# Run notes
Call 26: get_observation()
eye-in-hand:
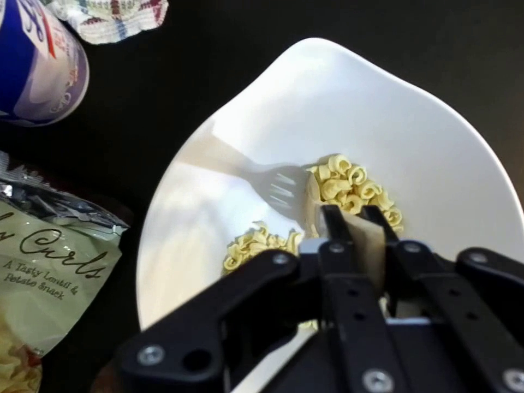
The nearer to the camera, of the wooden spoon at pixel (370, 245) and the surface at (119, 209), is the wooden spoon at pixel (370, 245).
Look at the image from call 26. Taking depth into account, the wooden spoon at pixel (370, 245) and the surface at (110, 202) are 0.321 m apart.
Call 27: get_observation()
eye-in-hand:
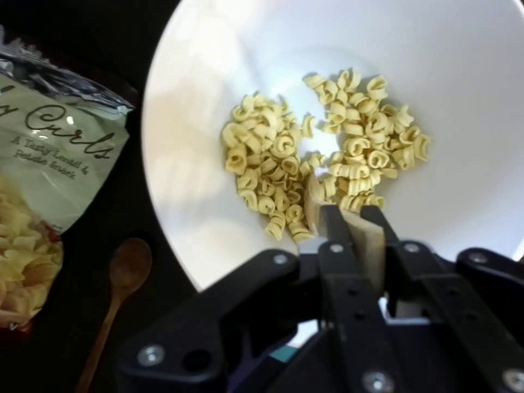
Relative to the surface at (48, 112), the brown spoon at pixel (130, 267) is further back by 0.076 m.
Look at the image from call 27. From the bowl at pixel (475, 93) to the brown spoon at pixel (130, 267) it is 0.366 m.
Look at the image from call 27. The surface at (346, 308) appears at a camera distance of 0.091 m.
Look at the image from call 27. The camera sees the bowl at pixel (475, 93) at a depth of 0.292 m.
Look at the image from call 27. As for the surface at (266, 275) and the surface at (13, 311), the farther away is the surface at (13, 311).
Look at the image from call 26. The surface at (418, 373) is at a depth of 0.080 m.
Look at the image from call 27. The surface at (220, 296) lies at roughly 0.104 m from the camera.
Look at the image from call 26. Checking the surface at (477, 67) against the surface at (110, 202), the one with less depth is the surface at (110, 202).
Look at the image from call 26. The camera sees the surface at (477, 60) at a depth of 0.462 m.
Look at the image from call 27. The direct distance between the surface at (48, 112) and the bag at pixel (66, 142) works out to 0.030 m.
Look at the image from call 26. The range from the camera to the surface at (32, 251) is 0.367 m.
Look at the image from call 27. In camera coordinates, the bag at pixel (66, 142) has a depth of 0.375 m.
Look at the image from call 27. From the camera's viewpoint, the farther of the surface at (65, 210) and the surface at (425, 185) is the surface at (65, 210).
